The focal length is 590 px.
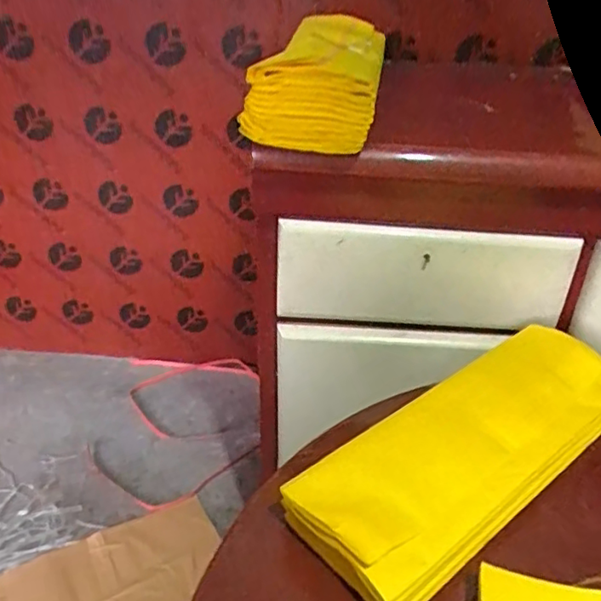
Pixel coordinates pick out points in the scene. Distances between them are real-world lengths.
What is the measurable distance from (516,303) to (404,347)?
14.1 centimetres

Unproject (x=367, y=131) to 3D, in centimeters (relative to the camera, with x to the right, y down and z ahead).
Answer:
(6.4, -16.3, 56.9)

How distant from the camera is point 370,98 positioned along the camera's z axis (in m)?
0.556

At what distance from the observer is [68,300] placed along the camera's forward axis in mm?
1356

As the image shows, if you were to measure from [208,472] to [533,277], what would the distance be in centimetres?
74.8

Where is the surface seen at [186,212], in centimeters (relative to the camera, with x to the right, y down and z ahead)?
(-23.6, -18.2, 121.7)

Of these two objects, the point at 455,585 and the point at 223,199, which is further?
the point at 223,199

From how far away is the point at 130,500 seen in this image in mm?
1092

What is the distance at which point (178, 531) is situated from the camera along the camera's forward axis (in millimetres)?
1035

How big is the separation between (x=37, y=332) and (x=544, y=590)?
131.0 centimetres

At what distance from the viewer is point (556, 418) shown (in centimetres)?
52.3

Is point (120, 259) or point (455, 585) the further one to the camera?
point (120, 259)

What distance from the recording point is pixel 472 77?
1057 mm

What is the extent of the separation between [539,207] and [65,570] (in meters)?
0.881

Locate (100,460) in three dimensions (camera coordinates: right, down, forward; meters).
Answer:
(-0.401, 0.321, 1.178)

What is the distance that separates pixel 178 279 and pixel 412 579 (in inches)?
39.88

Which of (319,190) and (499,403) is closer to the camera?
(499,403)

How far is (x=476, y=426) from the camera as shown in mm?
500

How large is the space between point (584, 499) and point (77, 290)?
1148mm

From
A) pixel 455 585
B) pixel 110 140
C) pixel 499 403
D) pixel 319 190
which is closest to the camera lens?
pixel 455 585

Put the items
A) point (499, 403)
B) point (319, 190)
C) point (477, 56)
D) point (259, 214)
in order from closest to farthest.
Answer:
point (499, 403) → point (319, 190) → point (259, 214) → point (477, 56)

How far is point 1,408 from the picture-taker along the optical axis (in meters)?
1.304

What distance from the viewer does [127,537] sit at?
1.015m
